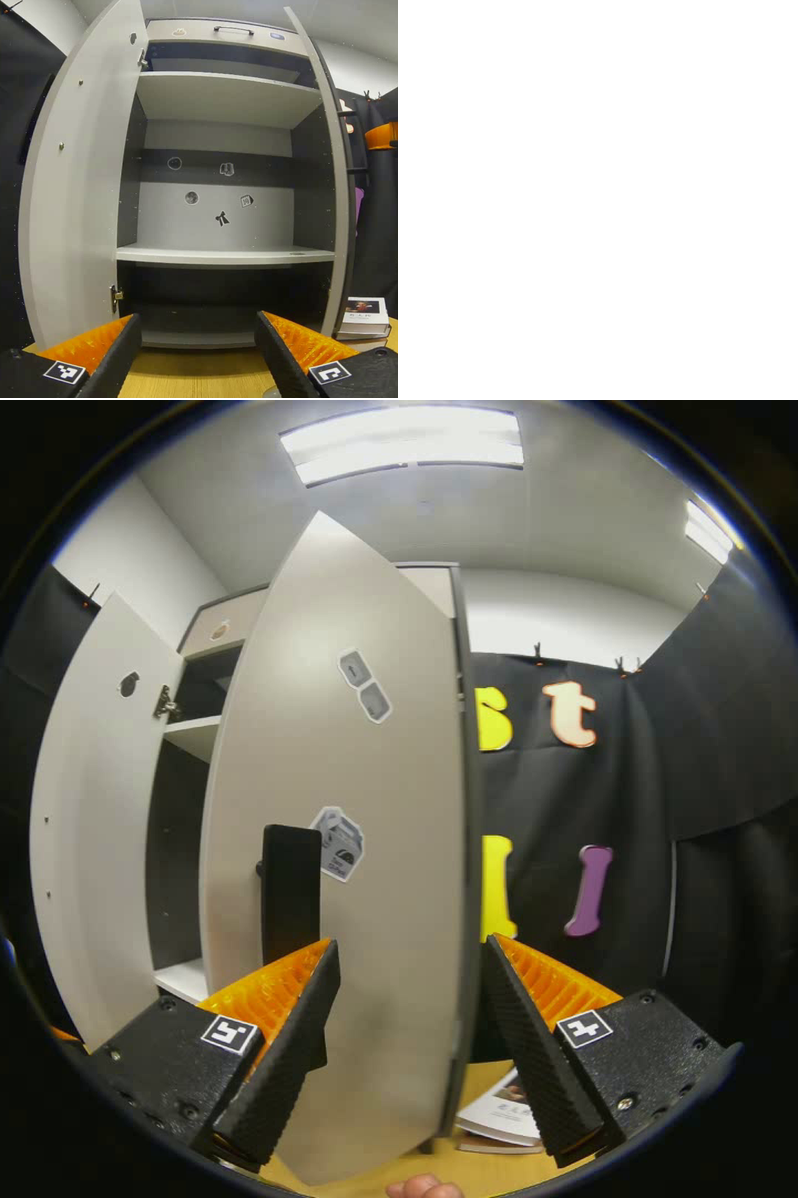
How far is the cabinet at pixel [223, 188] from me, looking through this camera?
~68.8 cm
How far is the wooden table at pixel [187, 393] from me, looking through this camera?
~32.2 cm
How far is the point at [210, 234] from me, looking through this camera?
~68.1 cm
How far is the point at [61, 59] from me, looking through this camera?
~80.7 cm
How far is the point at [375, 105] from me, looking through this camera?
~107.8 cm
